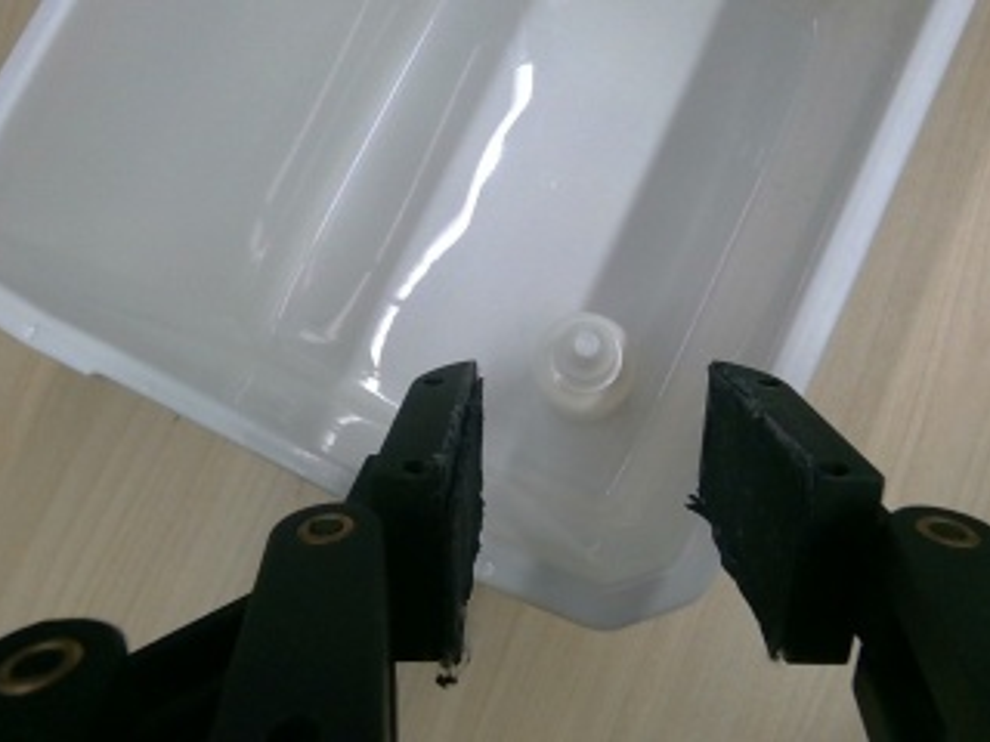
Measured across, the small translucent plastic cap at (583,369) comes to 34 millimetres.
The distance between the lens and the small translucent plastic cap at (583,369) is 254 millimetres.
